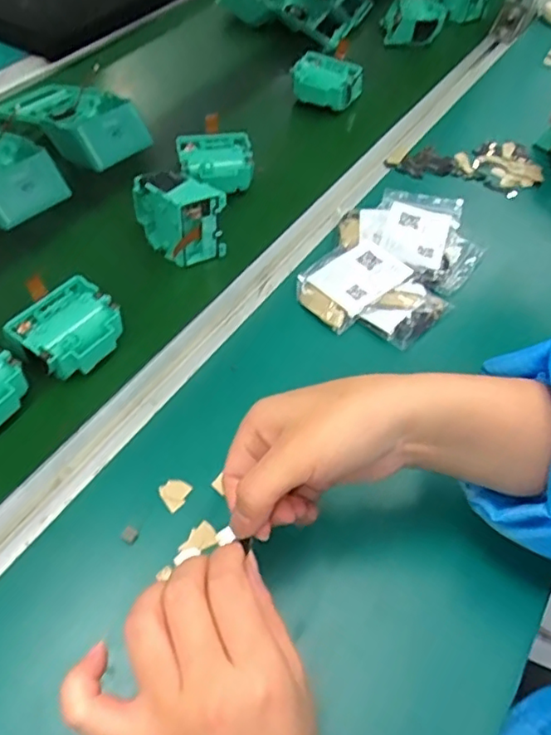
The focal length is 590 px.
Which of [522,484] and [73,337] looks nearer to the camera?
[522,484]

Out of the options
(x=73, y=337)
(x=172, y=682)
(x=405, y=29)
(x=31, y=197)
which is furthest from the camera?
(x=405, y=29)

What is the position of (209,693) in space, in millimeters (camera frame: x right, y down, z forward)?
(-27, 136, 245)

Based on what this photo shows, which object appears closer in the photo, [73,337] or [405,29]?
[73,337]

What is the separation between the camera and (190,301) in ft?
1.88

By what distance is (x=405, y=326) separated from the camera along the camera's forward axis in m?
0.51

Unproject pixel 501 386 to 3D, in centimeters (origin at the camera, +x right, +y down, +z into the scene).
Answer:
(13.1, 1.1, 33.9)

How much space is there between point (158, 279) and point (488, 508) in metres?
0.36

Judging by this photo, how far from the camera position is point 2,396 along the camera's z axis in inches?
16.63

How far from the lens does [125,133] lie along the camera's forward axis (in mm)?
614

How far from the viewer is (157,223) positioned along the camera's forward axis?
54.2 cm

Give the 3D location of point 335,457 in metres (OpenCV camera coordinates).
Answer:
(0.031, 0.047, 0.303)

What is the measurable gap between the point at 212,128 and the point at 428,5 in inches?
17.18

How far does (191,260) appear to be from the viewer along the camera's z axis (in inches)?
21.73

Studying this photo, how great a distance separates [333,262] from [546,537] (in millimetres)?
309

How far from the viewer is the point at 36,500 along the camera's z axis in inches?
15.98

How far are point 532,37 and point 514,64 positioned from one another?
6.6 cm

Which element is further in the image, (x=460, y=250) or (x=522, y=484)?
(x=460, y=250)

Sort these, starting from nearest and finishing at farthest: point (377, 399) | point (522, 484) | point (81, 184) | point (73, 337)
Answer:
point (377, 399), point (522, 484), point (73, 337), point (81, 184)

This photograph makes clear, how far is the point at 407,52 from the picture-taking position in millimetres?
845

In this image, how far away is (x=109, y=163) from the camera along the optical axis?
1.987ft

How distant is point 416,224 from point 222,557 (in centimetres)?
42.0

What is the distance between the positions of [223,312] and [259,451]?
207mm
